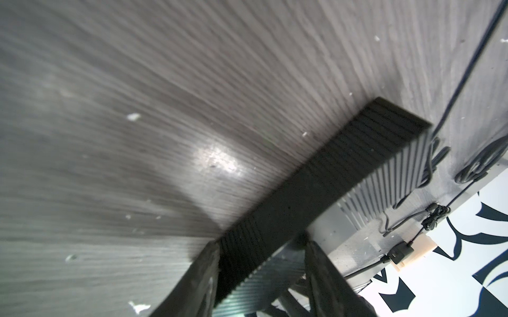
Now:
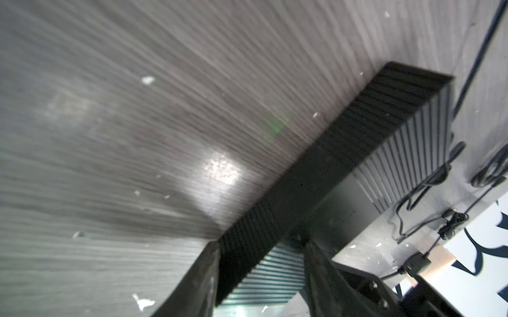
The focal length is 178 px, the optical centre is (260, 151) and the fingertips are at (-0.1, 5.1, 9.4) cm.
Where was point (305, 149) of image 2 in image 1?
[295, 167]
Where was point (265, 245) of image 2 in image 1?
[260, 255]
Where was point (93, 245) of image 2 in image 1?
[86, 265]
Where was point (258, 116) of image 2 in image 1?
[248, 139]
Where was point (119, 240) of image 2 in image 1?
[112, 258]
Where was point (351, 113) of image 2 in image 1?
[339, 141]
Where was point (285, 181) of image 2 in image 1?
[274, 201]
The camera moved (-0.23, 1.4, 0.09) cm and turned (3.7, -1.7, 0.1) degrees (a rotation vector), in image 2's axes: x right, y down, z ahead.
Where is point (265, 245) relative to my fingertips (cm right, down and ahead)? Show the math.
Match in image 1: (260, 255)
Lens distortion: small
With the camera's turn undone = (260, 255) rotated by (-3.7, 1.7, -0.1) degrees = (266, 271)
Shift in y = 271 - 245 = 26 px
Pixels from centre = 271 - 151 = 120 px
Depth = (focal length * move down - pixels from centre * move ahead) / shift = (178 * 1.4 - 120 * 0.09) / 26 = (249.2 - 10.8) / 26 = 238.4 / 26 = 9.2 cm
Right of the camera: about 0.3 cm
Down from the camera: about 4.5 cm
Offset = (right, down, depth) - fingertips = (0.3, 4.5, 9.2) - (-0.1, 5.1, 9.4) = (0.4, -0.6, -0.2) cm
Is that point where the fingertips would close? yes
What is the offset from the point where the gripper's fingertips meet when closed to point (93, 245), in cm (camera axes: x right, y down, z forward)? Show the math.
Match in image 1: (86, 265)
Lens distortion: small
With the camera's turn undone = (86, 265) rotated by (-3.7, 1.7, -0.1) degrees = (89, 279)
Shift in y = 279 - 245 = 34 px
Pixels from centre = 279 - 151 = 128 px
Depth = (focal length * move down - pixels from centre * move ahead) / shift = (178 * 1.4 - 128 * 0.09) / 34 = (249.2 - 11.52) / 34 = 237.68 / 34 = 7.0 cm
Right of the camera: about -6.6 cm
Down from the camera: about 3.5 cm
Offset = (right, down, depth) - fingertips = (-6.6, 3.5, 7.0) - (-0.1, 5.1, 9.4) = (-6.5, -1.6, -2.4) cm
Is that point where the fingertips would close? no
